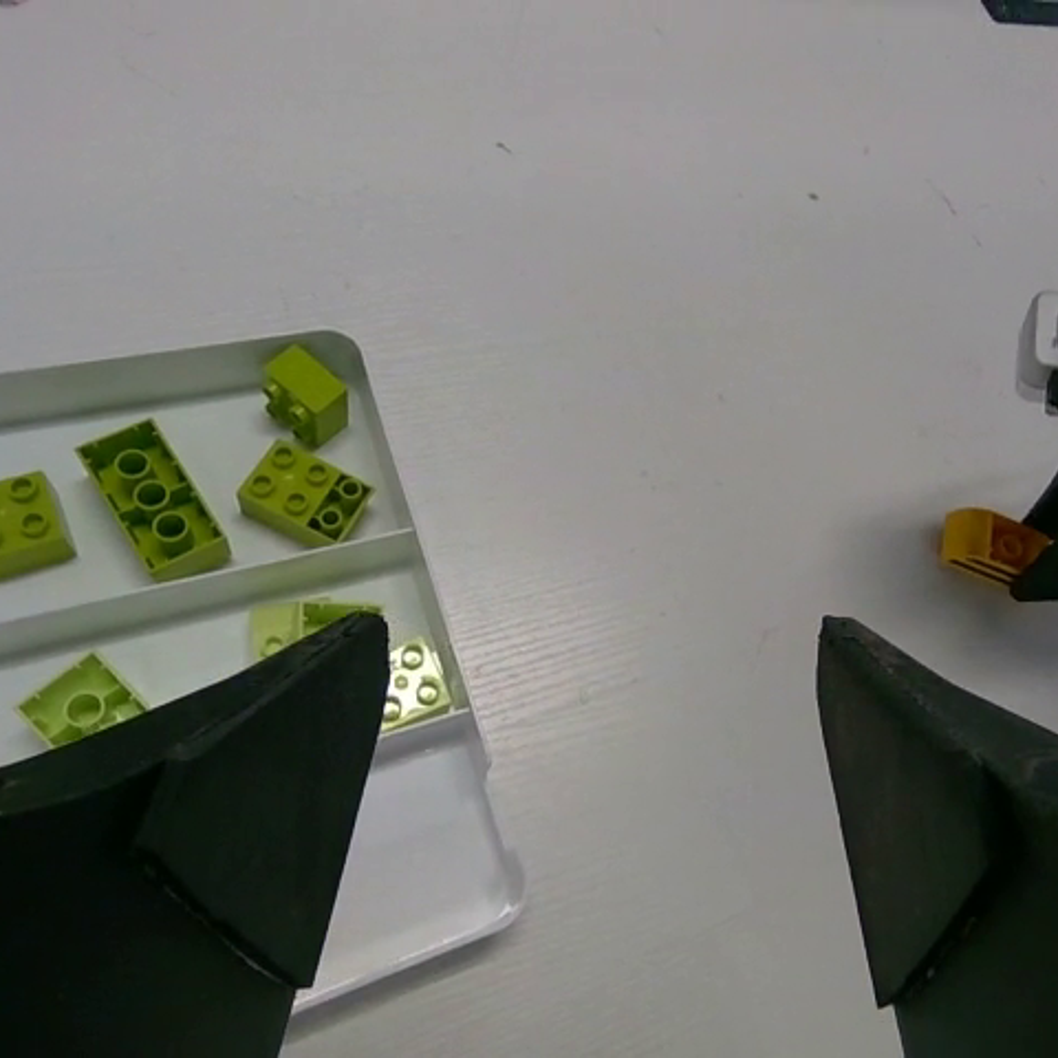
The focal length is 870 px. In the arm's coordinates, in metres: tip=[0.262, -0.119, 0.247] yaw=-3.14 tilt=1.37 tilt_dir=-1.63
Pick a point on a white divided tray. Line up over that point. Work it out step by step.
White divided tray: at (433, 882)
Going straight down, the gripper lands at: (440, 834)
Offset right in the picture: about -0.001 m
Offset up in the picture: about -0.018 m
Picture right, in the arm's axes = (cos(yaw), sin(yaw)) = (cos(-3.14), sin(-3.14)) = (-1.000, -0.002)
Picture up, in the arm's axes = (-sin(yaw), cos(yaw)) = (0.002, -1.000)
Move = offset right * picture right + offset up * picture up = -0.001 * (-1.000, -0.002) + (-0.018) * (0.002, -1.000) = (0.001, 0.018) m
Target = tip + move = (0.262, -0.119) + (0.001, 0.018) = (0.263, -0.101) m
Length of the move = sqrt(0.001^2 + 0.018^2) = 0.018 m
Lined up before the move (within 0.02 m)? 0.018 < 0.02, so yes
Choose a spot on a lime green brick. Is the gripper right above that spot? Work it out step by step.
Lime green brick: at (305, 395)
Going straight down, the gripper lands at: (440, 834)
Offset right in the picture: about -0.082 m
Offset up in the picture: about 0.172 m
Picture right, in the arm's axes = (cos(yaw), sin(yaw)) = (cos(-3.14), sin(-3.14)) = (-1.000, -0.002)
Picture up, in the arm's axes = (-sin(yaw), cos(yaw)) = (0.002, -1.000)
Move = offset right * picture right + offset up * picture up = -0.082 * (-1.000, -0.002) + 0.172 * (0.002, -1.000) = (0.082, -0.172) m
Target = tip + move = (0.262, -0.119) + (0.082, -0.172) = (0.344, -0.291) m
Length of the move = sqrt(0.082^2 + (-0.172)^2) = 0.191 m
Lined up (within 0.02 m)? 0.191 >= 0.02, so no
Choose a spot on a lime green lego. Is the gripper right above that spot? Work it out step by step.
Lime green lego: at (12, 519)
Going straight down, the gripper lands at: (440, 834)
Offset right in the picture: about -0.179 m
Offset up in the picture: about 0.103 m
Picture right, in the arm's axes = (cos(yaw), sin(yaw)) = (cos(-3.14), sin(-3.14)) = (-1.000, -0.002)
Picture up, in the arm's axes = (-sin(yaw), cos(yaw)) = (0.002, -1.000)
Move = offset right * picture right + offset up * picture up = -0.179 * (-1.000, -0.002) + 0.103 * (0.002, -1.000) = (0.179, -0.103) m
Target = tip + move = (0.262, -0.119) + (0.179, -0.103) = (0.441, -0.222) m
Length of the move = sqrt(0.179^2 + (-0.103)^2) = 0.207 m
Lined up (within 0.02 m)? 0.207 >= 0.02, so no
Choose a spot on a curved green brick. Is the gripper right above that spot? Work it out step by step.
Curved green brick: at (89, 699)
Going straight down, the gripper lands at: (440, 834)
Offset right in the picture: about -0.135 m
Offset up in the picture: about 0.037 m
Picture right, in the arm's axes = (cos(yaw), sin(yaw)) = (cos(-3.14), sin(-3.14)) = (-1.000, -0.002)
Picture up, in the arm's axes = (-sin(yaw), cos(yaw)) = (0.002, -1.000)
Move = offset right * picture right + offset up * picture up = -0.135 * (-1.000, -0.002) + 0.037 * (0.002, -1.000) = (0.135, -0.037) m
Target = tip + move = (0.262, -0.119) + (0.135, -0.037) = (0.397, -0.156) m
Length of the move = sqrt(0.135^2 + (-0.037)^2) = 0.140 m
Lined up (within 0.02 m)? 0.140 >= 0.02, so no
